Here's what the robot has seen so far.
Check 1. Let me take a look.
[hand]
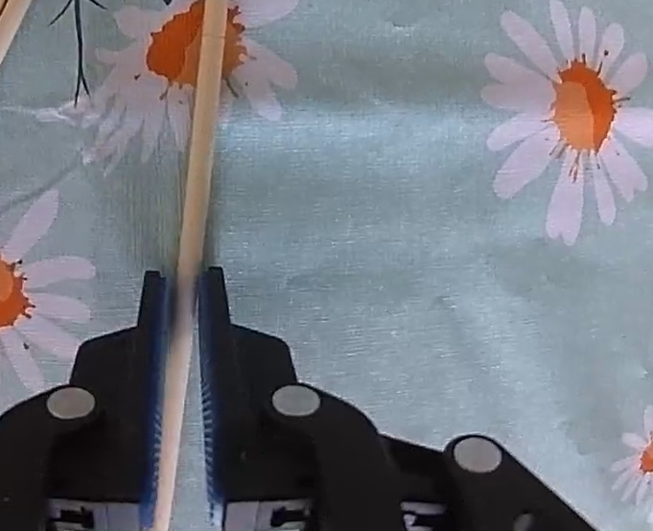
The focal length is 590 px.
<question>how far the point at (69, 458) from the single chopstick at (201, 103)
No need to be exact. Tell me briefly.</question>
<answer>Just about 81 millimetres.</answer>
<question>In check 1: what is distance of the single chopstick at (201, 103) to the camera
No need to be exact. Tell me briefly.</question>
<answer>123 millimetres, roughly.</answer>
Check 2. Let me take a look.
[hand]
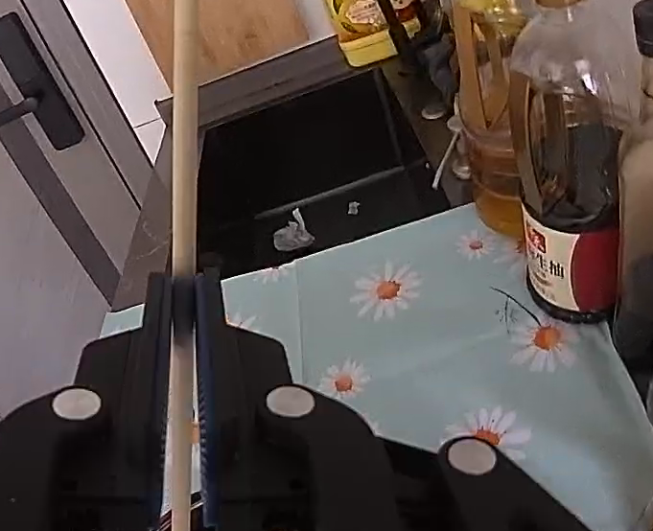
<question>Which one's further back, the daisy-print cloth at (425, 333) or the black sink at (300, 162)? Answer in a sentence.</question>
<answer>The black sink is the more distant one.</answer>
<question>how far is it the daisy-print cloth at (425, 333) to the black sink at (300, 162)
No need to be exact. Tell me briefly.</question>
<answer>Roughly 567 millimetres in a straight line.</answer>
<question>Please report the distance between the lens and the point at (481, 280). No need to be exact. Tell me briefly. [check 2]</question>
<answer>Approximately 507 millimetres.</answer>
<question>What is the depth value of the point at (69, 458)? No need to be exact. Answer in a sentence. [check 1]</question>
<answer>It's roughly 72 millimetres from the lens.</answer>
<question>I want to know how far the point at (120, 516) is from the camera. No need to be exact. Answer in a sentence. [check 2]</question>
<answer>I'd say 71 millimetres.</answer>
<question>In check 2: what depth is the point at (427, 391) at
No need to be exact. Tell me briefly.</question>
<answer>Somewhere near 442 millimetres.</answer>
